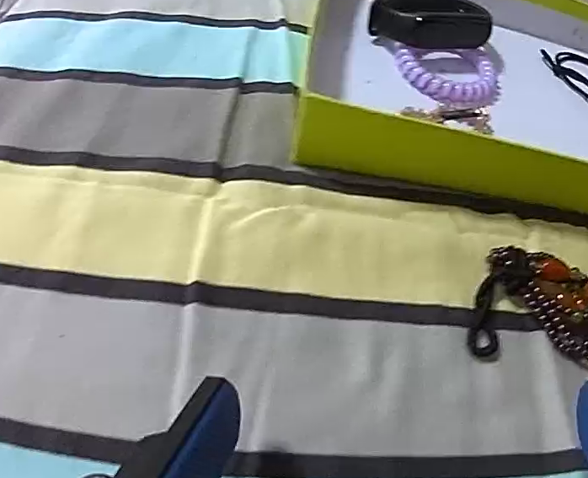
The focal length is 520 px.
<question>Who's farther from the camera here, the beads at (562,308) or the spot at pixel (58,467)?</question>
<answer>beads at (562,308)</answer>
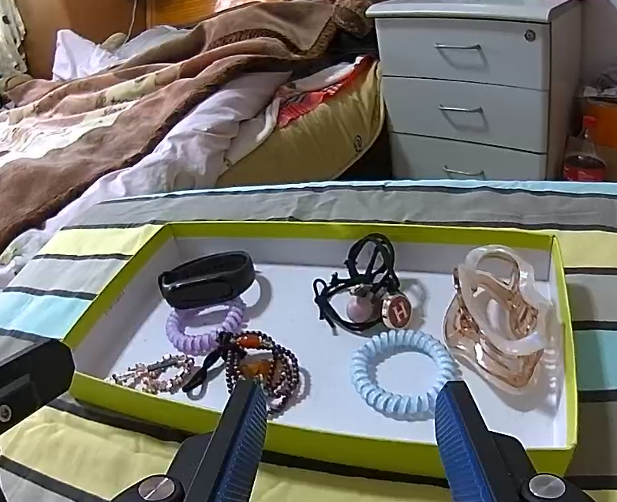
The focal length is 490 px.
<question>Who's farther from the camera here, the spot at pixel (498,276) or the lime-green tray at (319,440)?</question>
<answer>spot at pixel (498,276)</answer>
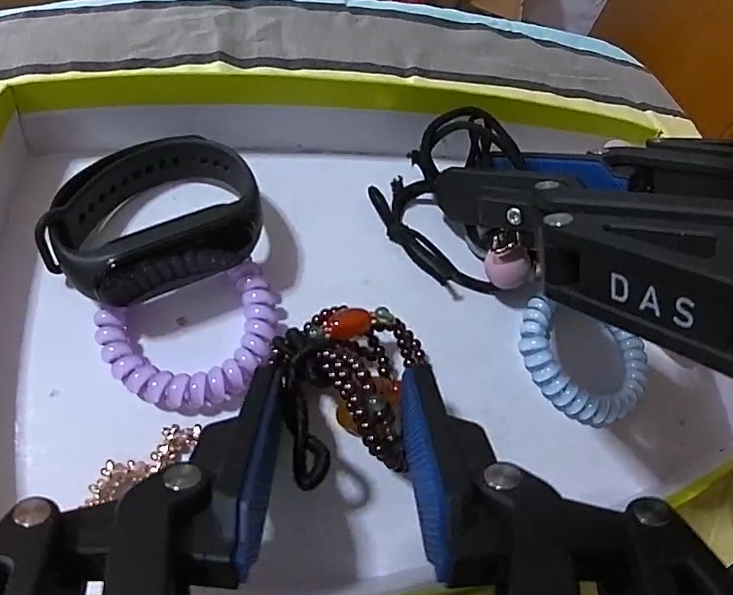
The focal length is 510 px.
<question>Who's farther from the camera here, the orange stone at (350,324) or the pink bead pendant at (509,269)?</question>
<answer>pink bead pendant</answer>
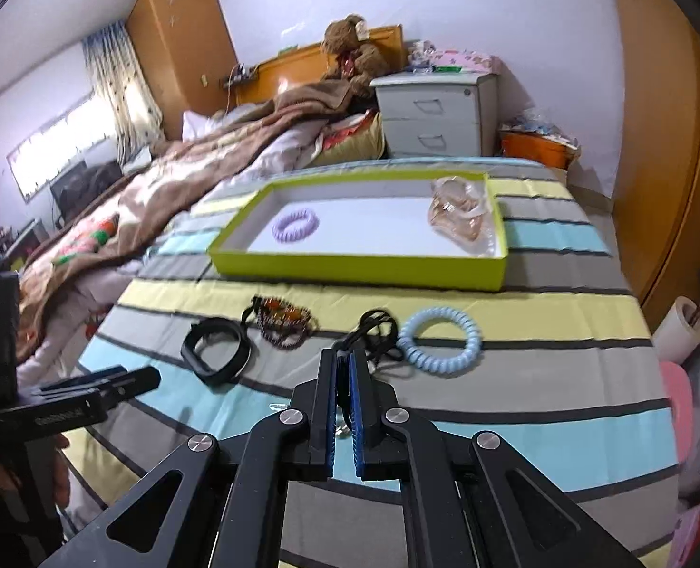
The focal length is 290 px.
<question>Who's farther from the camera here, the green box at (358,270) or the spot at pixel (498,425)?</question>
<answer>green box at (358,270)</answer>
